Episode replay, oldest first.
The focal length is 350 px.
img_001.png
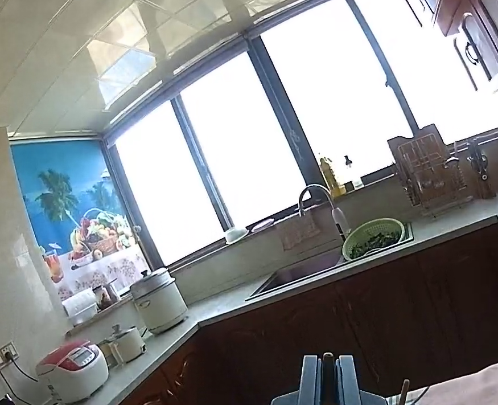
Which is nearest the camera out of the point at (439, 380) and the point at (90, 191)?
The point at (439, 380).
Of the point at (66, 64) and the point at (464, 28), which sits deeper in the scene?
The point at (66, 64).
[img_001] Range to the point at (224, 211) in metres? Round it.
2.3m.
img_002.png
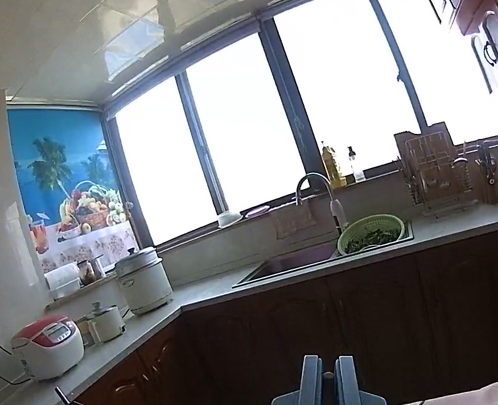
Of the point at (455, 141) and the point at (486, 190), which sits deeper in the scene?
The point at (455, 141).
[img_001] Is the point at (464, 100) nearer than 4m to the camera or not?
Yes.
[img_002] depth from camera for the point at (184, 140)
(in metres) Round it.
2.3m.
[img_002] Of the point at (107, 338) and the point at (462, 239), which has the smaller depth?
The point at (462, 239).
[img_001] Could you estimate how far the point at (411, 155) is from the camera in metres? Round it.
1.6m.
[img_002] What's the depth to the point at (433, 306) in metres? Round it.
1.1m.
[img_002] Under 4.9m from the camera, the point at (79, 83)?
Yes.
